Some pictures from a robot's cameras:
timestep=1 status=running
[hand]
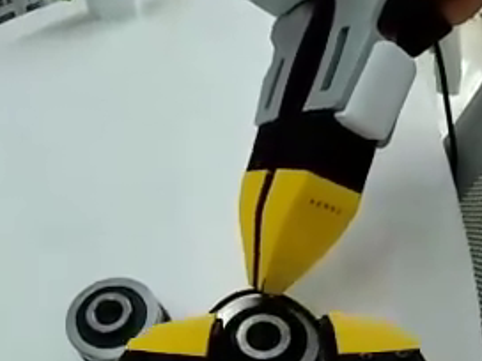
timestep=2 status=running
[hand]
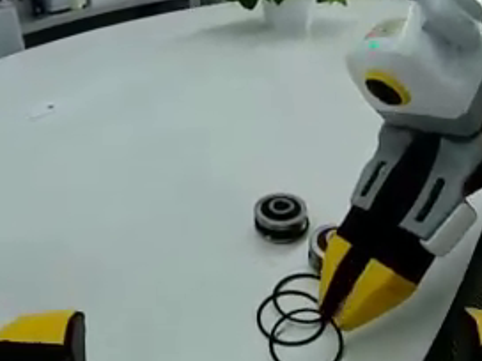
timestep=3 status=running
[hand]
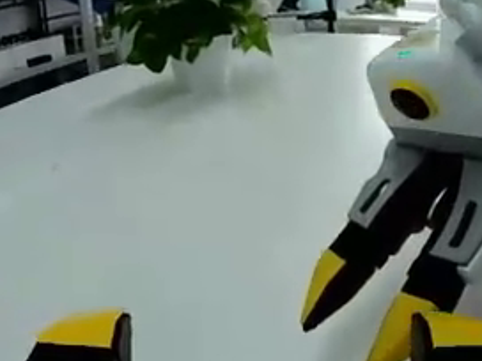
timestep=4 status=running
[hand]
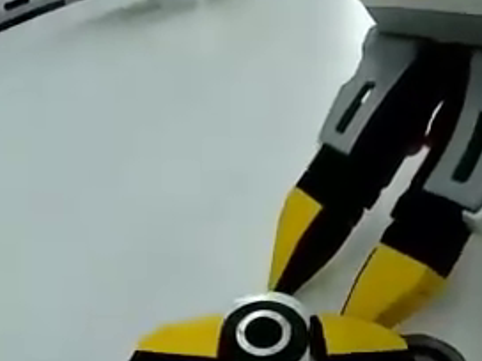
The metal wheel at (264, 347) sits 4.9 inches from the camera.
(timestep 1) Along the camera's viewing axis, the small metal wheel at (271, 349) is 4.9 inches out.
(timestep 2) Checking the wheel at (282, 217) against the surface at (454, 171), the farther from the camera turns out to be the wheel at (282, 217).
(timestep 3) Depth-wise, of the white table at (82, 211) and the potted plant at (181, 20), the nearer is the white table.
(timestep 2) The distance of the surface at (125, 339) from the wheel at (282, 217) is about 5.8 inches.
